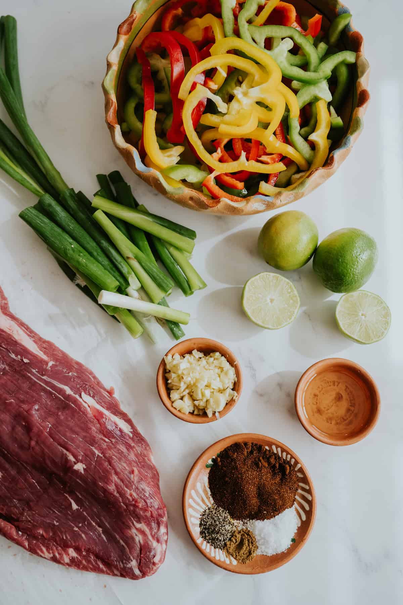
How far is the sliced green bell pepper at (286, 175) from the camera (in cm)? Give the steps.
Opposite edges: (294, 163), (279, 187)
True size ≈ 2.4 cm
Apparent size = √((294 - 279)² + (187 - 163)²) = 28 px
Focal length ≈ 850 px
Distance = focal length × true size / apparent size = 850 × 2.4 / 28 = 72.9 cm
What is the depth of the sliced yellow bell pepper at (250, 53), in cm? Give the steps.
Opposite edges: (215, 43), (281, 81)
True size ≈ 6.0 cm
Apparent size = √((281 - 215)² + (81 - 43)²) = 76 px
Distance = focal length × true size / apparent size = 850 × 6.0 / 76 = 67.1 cm
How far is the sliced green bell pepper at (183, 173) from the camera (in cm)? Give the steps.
Opposite edges: (163, 170), (204, 180)
True size ≈ 3.4 cm
Apparent size = √((204 - 163)² + (180 - 170)²) = 42 px
Distance = focal length × true size / apparent size = 850 × 3.4 / 42 = 68.8 cm
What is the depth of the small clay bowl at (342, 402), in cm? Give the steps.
Opposite edges: (337, 358), (337, 446)
True size ≈ 7.7 cm
Apparent size = 446 - 358 = 88 px
Distance = focal length × true size / apparent size = 850 × 7.7 / 88 = 74.4 cm
